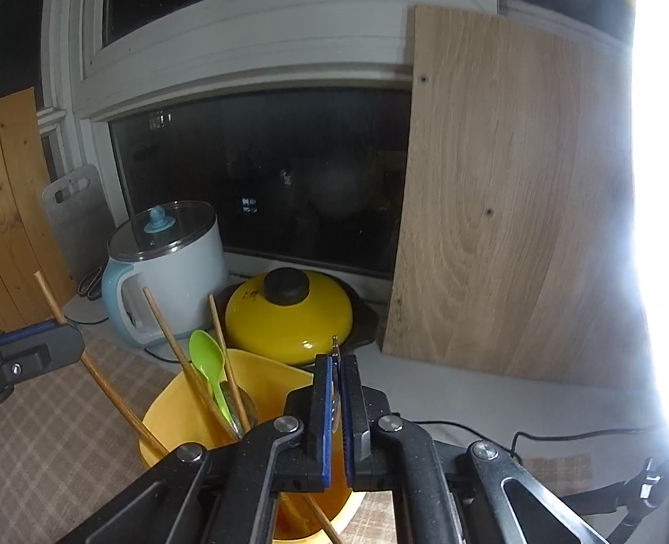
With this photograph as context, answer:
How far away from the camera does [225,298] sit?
36.4cm

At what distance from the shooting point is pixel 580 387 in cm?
31.7

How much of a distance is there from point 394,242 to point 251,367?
0.994 ft

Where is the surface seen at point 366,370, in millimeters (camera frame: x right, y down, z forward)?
(41, 122, 372)

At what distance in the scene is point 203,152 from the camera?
0.458 metres

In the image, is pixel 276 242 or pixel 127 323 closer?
pixel 127 323

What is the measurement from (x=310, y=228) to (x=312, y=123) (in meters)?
0.166

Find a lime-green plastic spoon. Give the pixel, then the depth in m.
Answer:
(207, 359), 0.199 m

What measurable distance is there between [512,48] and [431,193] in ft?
0.580

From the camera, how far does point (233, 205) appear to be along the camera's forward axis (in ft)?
1.650

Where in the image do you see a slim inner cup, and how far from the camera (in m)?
(250, 406), 0.220 m

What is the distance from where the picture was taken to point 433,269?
323mm

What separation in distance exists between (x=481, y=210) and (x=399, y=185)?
0.146 meters

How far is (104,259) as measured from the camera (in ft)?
1.821

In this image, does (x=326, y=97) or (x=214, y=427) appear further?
(x=326, y=97)

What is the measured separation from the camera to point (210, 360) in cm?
20.0

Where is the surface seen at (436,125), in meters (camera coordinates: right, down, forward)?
(0.096, -0.139, 0.258)

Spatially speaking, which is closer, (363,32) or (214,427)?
(214,427)

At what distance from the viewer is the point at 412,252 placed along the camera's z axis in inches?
12.70
